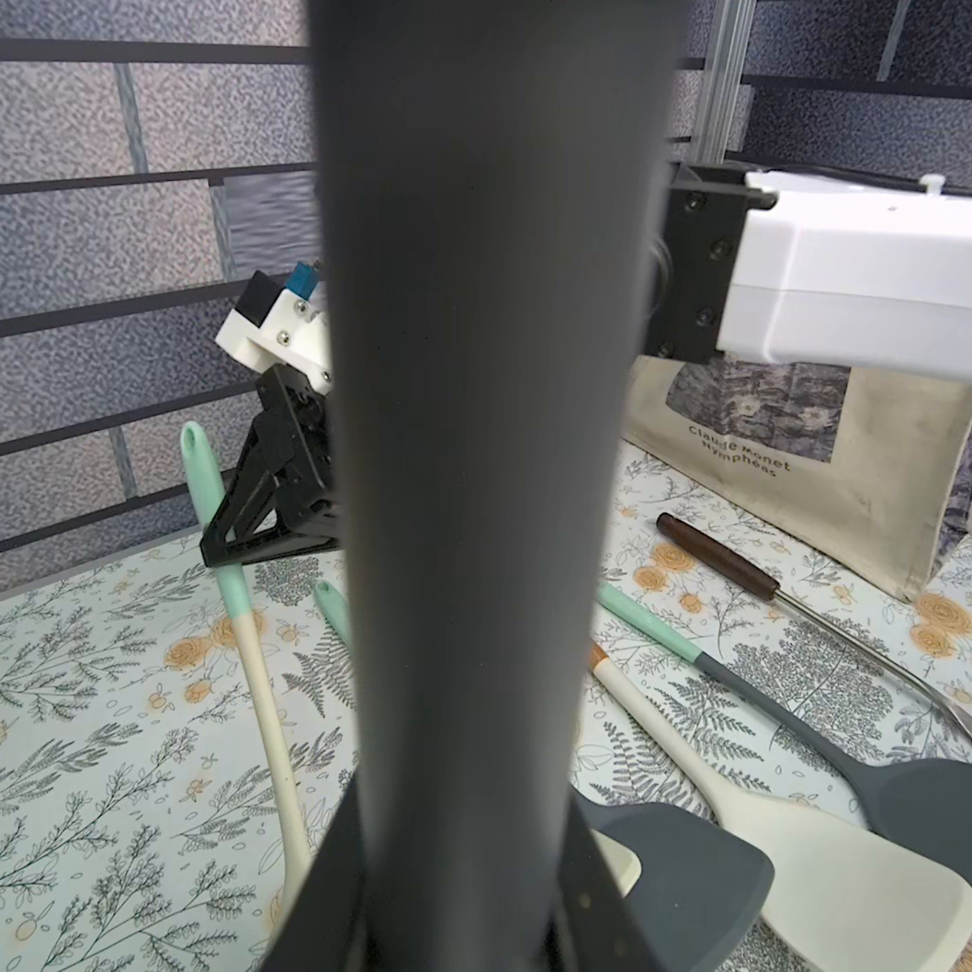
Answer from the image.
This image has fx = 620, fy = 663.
### What lateral offset separates the mint-green handle @ (672, 637) from the gripper's fingertips?
Right by 17.7 cm

### how far is the mint-green handle @ (672, 637) in front of gripper along the direction its pointing
Roughly 29.8 cm

